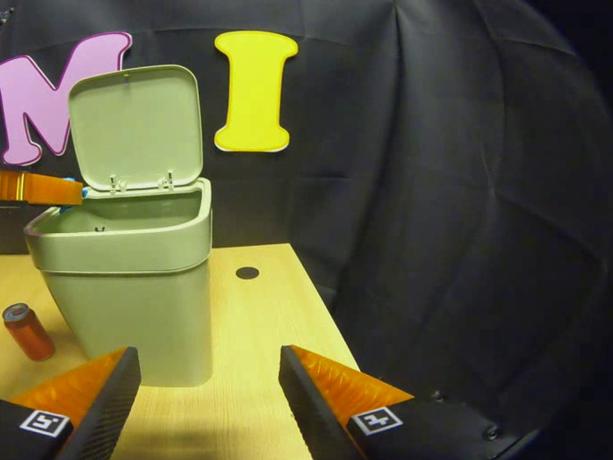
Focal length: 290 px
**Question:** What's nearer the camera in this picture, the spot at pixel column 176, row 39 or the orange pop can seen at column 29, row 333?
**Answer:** The orange pop can seen at column 29, row 333

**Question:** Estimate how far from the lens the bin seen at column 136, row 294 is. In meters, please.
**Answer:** About 0.245 m

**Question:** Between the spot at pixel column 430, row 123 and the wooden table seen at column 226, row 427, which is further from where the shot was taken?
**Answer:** The spot at pixel column 430, row 123

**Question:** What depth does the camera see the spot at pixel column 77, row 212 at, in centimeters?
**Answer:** About 31.9 cm

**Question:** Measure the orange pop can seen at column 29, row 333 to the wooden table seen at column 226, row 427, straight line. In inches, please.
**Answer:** About 13.8 in

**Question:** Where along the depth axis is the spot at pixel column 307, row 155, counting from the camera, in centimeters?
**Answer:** About 66.0 cm

